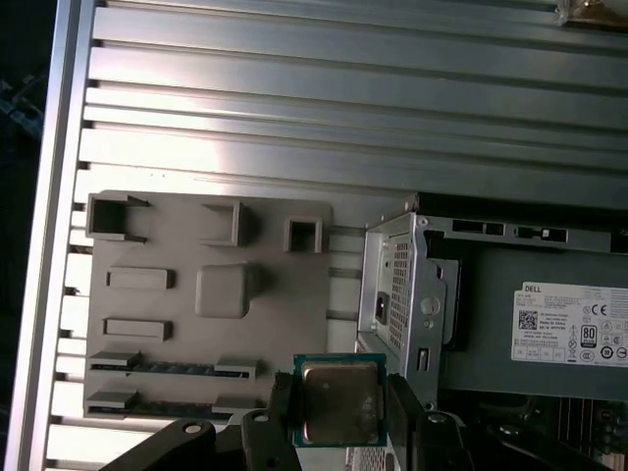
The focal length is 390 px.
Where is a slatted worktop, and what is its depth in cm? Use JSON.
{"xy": [343, 98], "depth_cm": 37.3}
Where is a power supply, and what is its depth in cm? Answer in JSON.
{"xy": [549, 334], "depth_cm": 20.8}
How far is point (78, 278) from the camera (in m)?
0.364
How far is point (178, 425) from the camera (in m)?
0.103
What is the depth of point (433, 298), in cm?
19.3
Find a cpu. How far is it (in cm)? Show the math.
Pixel: (339, 400)
Endpoints: (339, 353), (339, 446)
Apparent span = 446 - 353 = 93 px
Physical span ~ 3.7 cm
Distance = focal length * physical span / apparent span = 390 * 3.7 / 93 = 15.5 cm
